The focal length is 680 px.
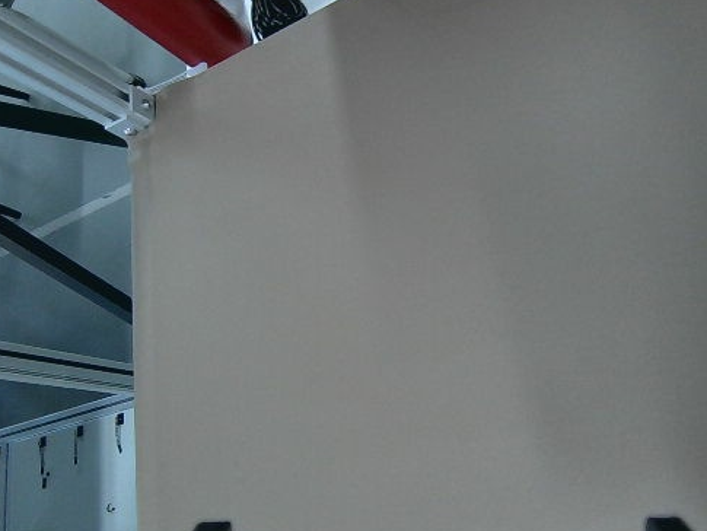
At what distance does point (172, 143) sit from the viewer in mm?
588

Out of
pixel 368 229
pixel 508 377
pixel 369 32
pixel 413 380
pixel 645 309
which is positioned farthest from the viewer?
pixel 369 32

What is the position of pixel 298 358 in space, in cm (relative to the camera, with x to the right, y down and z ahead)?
(-3.8, 6.3, 46.3)

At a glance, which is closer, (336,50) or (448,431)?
(448,431)

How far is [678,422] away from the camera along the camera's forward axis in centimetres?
32.6

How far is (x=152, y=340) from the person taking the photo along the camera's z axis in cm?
54.4

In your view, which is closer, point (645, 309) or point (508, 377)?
point (645, 309)

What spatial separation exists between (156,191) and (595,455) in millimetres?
413

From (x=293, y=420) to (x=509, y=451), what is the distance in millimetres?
150

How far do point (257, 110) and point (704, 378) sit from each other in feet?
1.236

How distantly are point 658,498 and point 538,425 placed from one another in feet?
0.225

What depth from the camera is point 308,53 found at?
1.733 ft

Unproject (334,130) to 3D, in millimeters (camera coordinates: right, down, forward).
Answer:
(-14, -98, 500)

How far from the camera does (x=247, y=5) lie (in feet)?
2.208

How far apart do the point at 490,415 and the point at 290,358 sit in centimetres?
15.0

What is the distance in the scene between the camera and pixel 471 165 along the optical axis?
1.421ft

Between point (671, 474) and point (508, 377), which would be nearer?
point (671, 474)

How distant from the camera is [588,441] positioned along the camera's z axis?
1.135ft

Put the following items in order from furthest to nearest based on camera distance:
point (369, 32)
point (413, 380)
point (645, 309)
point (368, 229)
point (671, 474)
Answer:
1. point (369, 32)
2. point (368, 229)
3. point (413, 380)
4. point (645, 309)
5. point (671, 474)

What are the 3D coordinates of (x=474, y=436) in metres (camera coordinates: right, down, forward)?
(0.069, 0.097, 0.380)

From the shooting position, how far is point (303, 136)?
1.689 ft

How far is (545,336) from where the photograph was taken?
375 millimetres

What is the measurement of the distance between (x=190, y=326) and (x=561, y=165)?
29.9cm
